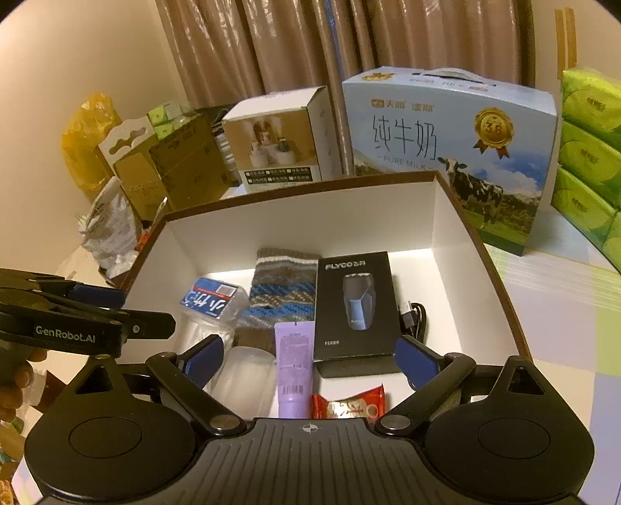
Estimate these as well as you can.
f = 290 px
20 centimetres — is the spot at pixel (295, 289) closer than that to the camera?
no
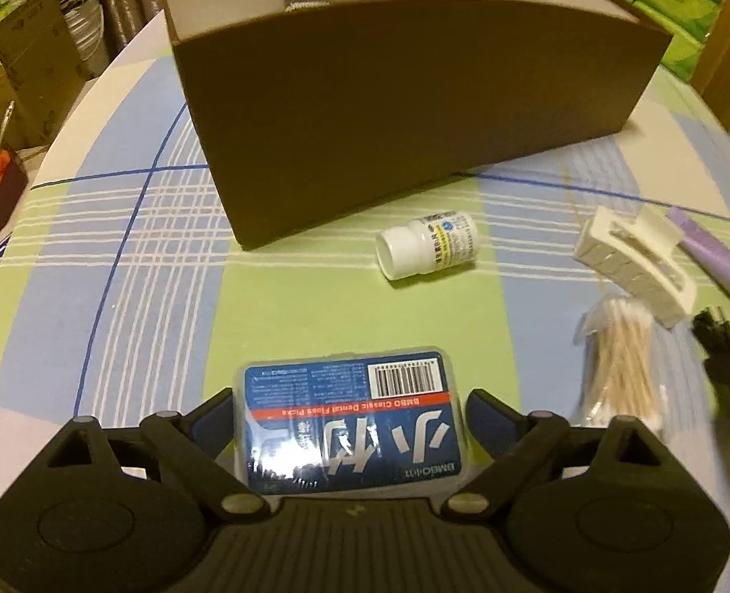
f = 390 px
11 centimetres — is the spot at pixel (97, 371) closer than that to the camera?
no
